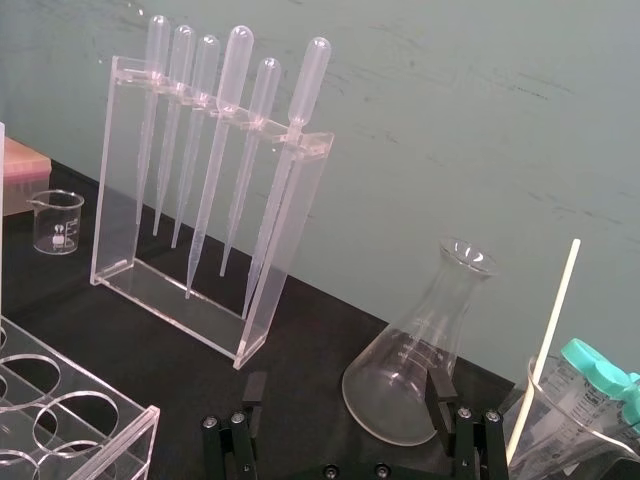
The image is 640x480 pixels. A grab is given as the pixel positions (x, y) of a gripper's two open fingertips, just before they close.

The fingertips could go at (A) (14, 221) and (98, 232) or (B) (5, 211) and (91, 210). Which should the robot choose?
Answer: A

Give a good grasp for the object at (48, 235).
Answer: [[14, 225], [94, 228]]

